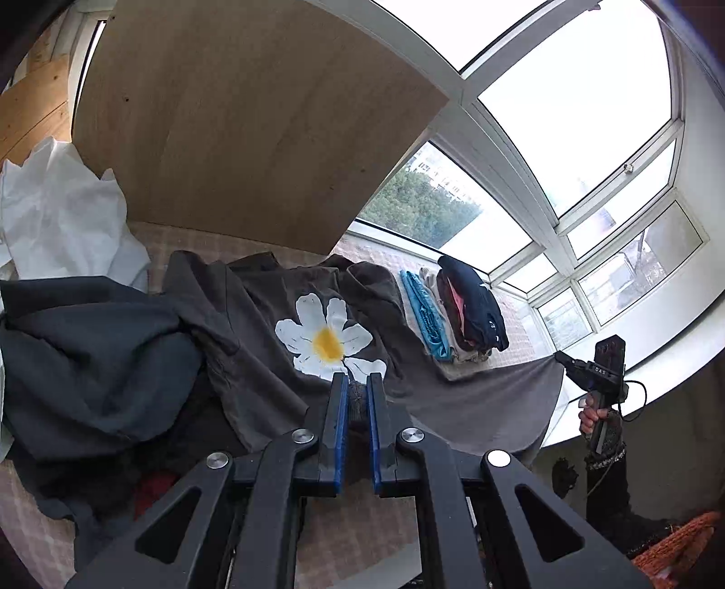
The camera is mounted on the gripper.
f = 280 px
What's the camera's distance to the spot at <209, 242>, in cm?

41.5 cm

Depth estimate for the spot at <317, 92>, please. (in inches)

11.9 in

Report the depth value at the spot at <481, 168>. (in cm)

55.0 cm

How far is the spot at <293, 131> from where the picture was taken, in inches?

13.5 in

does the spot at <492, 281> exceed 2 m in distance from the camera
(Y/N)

N

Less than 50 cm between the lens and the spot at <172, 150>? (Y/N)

Y

